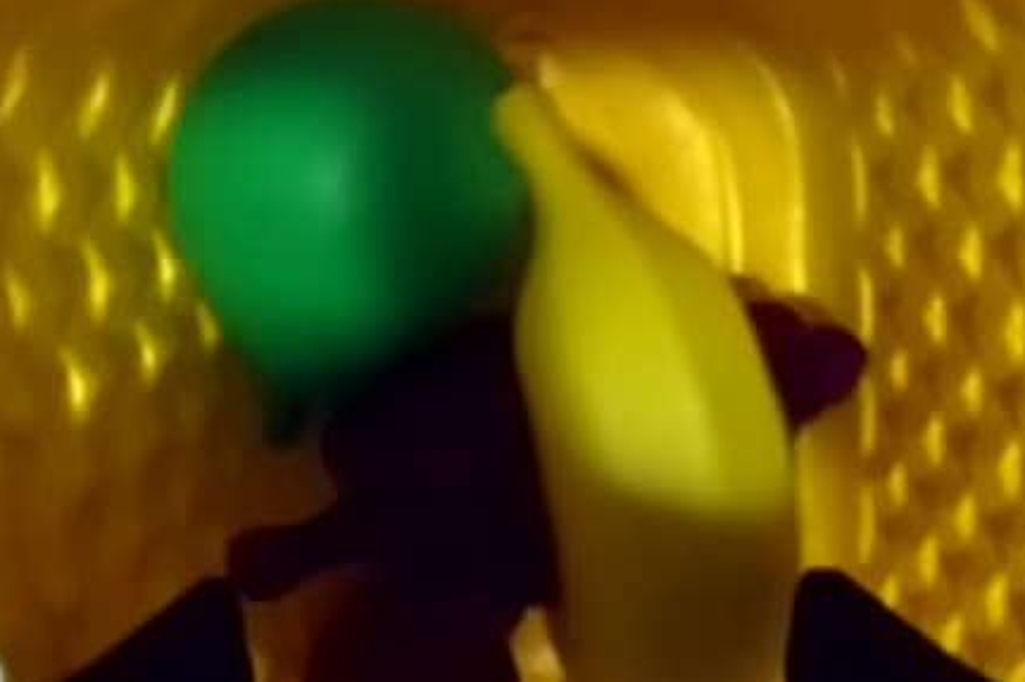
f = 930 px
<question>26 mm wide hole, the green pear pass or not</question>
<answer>No.</answer>
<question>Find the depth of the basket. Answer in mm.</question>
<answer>163 mm.</answer>
